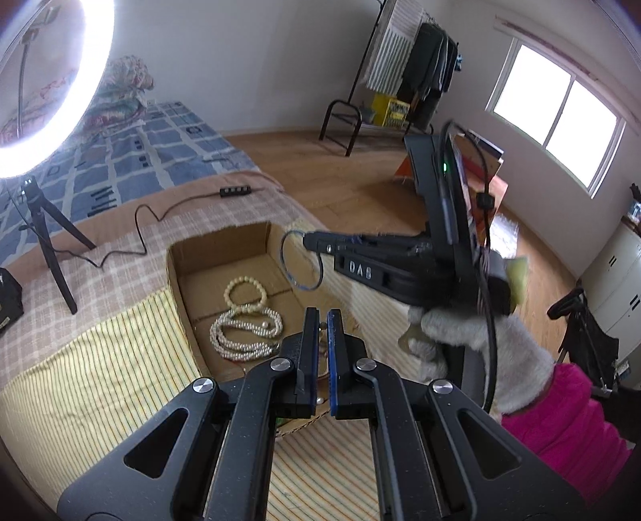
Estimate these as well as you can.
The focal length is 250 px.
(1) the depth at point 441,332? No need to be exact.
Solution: 14 centimetres
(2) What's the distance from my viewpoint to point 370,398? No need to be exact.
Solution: 6 centimetres
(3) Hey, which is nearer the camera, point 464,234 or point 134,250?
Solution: point 464,234
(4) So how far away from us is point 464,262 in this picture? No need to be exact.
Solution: 12 centimetres
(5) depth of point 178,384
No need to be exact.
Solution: 22 centimetres
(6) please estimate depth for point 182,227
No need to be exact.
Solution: 39 centimetres
